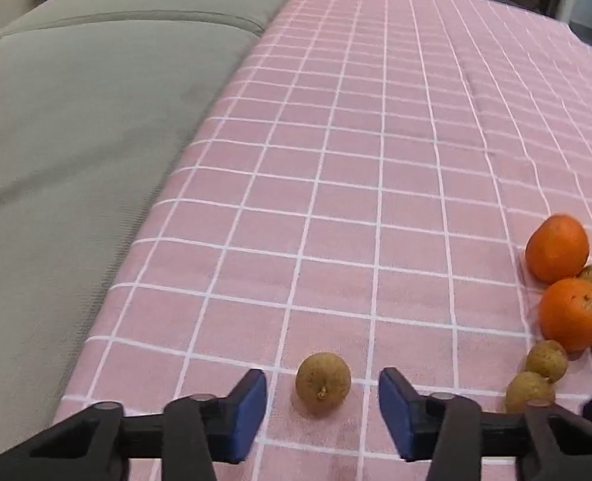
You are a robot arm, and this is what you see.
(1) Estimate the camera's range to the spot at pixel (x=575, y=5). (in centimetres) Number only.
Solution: 218.3
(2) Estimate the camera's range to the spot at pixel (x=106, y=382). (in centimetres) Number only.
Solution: 20.8
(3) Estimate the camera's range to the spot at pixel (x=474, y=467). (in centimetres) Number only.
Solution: 6.7
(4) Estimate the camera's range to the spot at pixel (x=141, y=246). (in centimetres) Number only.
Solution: 27.8
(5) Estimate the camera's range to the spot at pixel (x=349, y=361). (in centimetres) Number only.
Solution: 22.1
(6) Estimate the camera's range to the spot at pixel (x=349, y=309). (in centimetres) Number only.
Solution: 24.4
